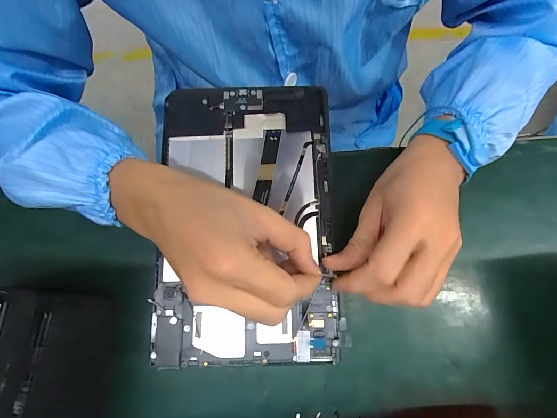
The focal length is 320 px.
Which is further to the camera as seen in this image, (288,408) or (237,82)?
(237,82)

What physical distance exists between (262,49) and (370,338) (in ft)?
0.977

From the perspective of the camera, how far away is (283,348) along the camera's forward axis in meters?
0.251

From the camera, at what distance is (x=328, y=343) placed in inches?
9.79

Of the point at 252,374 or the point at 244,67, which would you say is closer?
the point at 252,374

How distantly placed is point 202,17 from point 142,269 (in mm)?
245

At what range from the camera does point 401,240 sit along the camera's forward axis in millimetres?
207

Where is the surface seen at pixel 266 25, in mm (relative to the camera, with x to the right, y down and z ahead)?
(-10, -159, 276)

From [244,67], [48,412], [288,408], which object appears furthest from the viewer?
[244,67]

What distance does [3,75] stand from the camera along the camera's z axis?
0.251 m

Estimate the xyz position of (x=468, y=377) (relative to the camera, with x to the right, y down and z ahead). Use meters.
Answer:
(0.178, 0.158, 0.295)

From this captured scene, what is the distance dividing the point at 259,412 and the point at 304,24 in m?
0.350

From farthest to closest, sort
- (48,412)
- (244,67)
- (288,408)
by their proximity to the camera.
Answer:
(244,67) > (288,408) > (48,412)

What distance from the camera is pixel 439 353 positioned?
0.988ft

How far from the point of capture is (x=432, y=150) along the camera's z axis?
254 mm

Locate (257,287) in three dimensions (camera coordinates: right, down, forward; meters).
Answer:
(-0.012, 0.046, 0.187)

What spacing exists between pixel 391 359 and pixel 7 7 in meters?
0.425

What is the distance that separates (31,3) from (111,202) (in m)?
0.157

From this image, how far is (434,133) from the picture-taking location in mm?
262

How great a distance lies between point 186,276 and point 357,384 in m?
0.206

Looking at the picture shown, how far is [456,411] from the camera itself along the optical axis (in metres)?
0.289

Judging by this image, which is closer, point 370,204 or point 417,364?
point 370,204

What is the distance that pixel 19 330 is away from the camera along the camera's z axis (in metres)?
0.203
